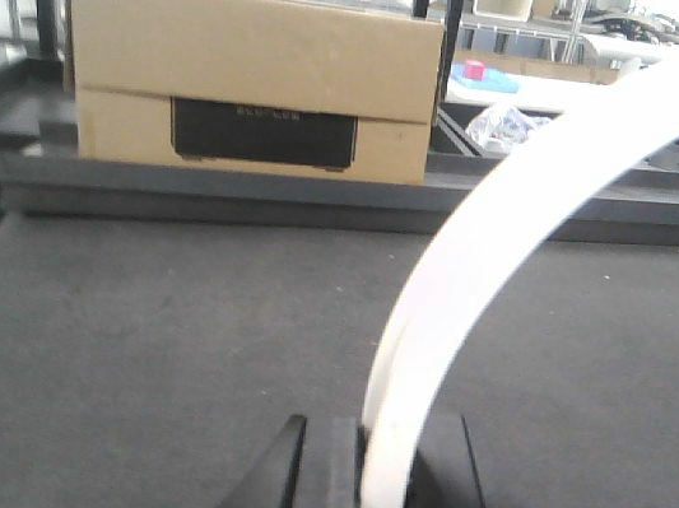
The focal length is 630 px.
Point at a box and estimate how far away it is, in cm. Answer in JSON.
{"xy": [251, 85], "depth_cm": 83.1}
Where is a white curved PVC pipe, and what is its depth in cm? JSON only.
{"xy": [580, 153], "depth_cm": 9.1}
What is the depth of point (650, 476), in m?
0.55
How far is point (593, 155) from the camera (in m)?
0.09
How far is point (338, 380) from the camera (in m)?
0.61
